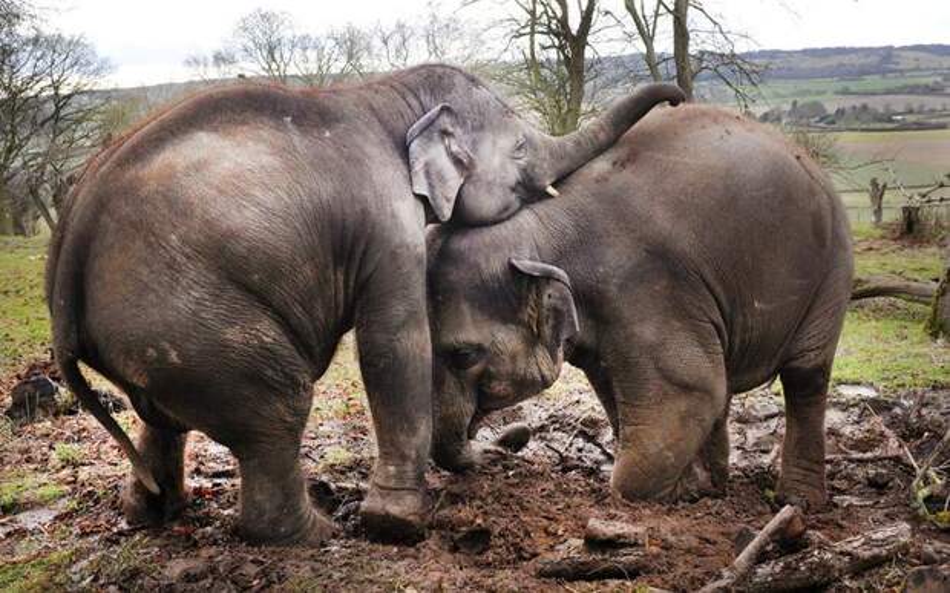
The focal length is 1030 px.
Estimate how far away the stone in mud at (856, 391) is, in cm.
874.2
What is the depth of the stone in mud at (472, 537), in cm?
501.2
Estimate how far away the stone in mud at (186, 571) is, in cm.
449.6
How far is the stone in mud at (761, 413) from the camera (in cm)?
799.2
